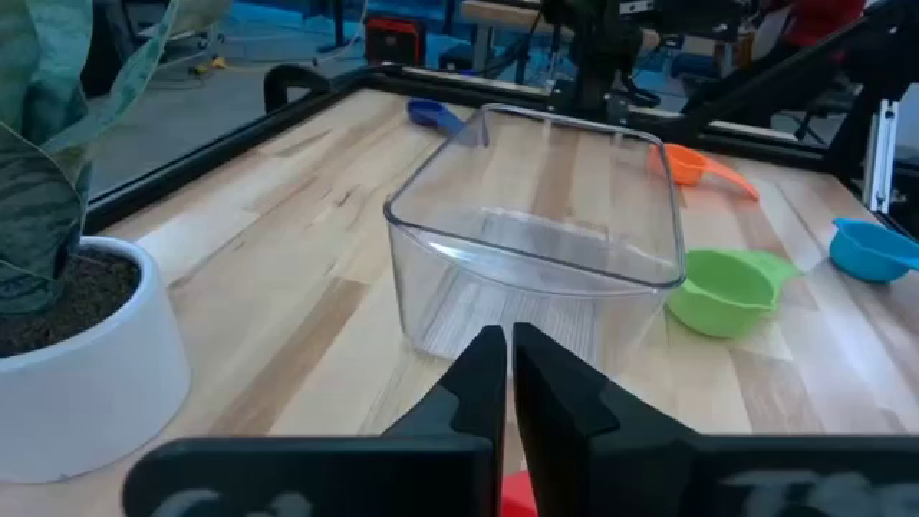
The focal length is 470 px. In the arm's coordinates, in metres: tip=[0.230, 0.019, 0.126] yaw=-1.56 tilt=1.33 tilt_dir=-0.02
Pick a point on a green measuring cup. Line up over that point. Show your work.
Green measuring cup: at (735, 306)
Where the gripper would land: below the picture
Error right in the picture ≈ 0.191 m
Error up in the picture ≈ 0.169 m
Picture right, in the arm's axes = (cos(yaw), sin(yaw)) = (cos(-1.56), sin(-1.56)) = (0.011, -1.000)
Picture up, in the arm's axes = (-sin(yaw), cos(yaw)) = (1.000, 0.011)
Move = error right · picture right + error up · picture up = 0.191 · (0.011, -1.000) + 0.169 · (1.000, 0.011) = (0.171, -0.189) m
Goal = tip + move = (0.230, 0.019) + (0.171, -0.189) = (0.401, -0.170) m
Length of the move = √(0.171² + (-0.189)²) = 0.255 m
Already lined up (within 0.02 m)? 0.255 ≥ 0.02, so no
